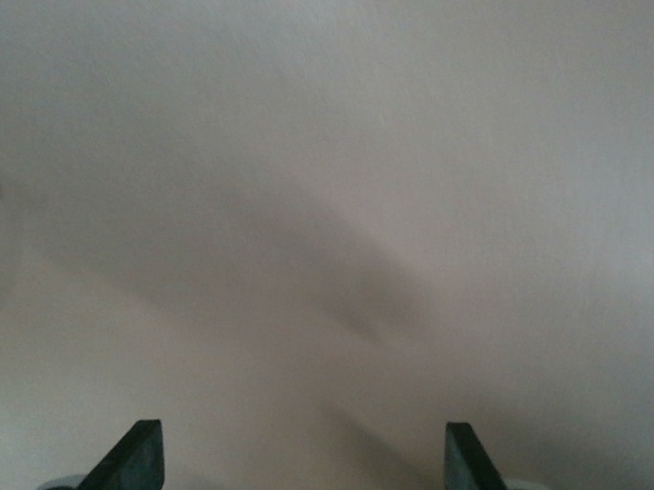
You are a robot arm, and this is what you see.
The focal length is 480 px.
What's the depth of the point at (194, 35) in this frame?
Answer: 223 mm
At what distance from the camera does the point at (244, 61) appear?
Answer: 219 mm
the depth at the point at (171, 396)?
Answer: 260 mm
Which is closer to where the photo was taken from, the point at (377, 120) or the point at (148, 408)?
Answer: the point at (377, 120)
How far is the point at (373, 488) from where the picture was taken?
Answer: 241 mm
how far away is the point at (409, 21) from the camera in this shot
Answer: 201 mm
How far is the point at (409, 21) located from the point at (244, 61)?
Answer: 74 mm
